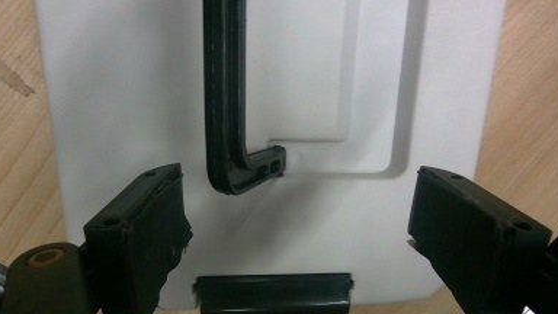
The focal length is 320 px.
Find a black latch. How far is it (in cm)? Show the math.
Position in the image: (273, 297)
Edge pixels: (197, 299), (349, 296)
Span in the image = √((349 - 197)² + (299 - 296)²) = 152 px
Actual span ≈ 6.8 cm
Distance = focal length · actual span / span in the image = 320 · 6.8 / 152 = 14.3 cm
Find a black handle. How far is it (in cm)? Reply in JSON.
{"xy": [230, 109], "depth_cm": 8.5}
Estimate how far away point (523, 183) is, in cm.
16.8
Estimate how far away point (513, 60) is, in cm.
15.2
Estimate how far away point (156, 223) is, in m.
0.077
